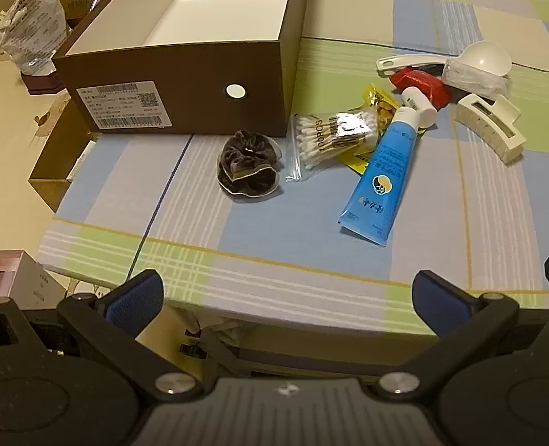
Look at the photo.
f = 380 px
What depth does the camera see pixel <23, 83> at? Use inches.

39.2 in.

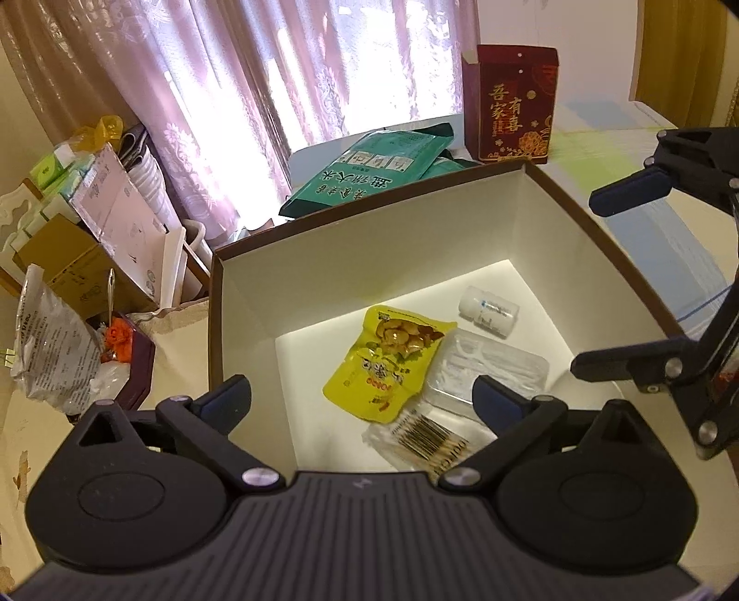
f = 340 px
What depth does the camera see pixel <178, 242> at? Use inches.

40.5 in.

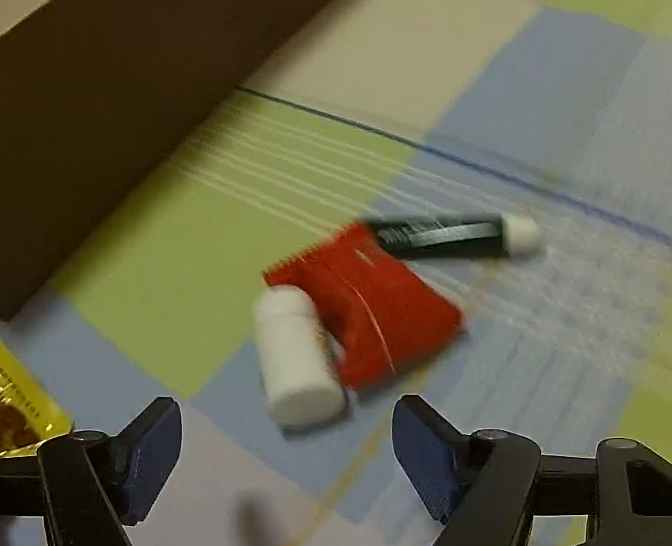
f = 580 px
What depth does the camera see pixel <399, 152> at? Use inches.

11.7 in.

